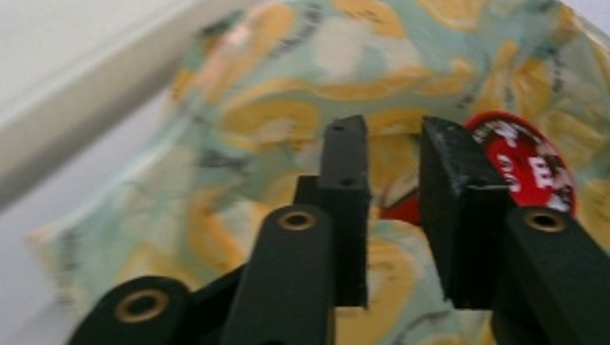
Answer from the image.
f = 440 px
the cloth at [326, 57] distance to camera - 7.3 in
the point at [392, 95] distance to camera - 7.8 in
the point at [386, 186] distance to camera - 9.3 in
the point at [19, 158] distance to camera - 7.5 in
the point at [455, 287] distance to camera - 3.3 in
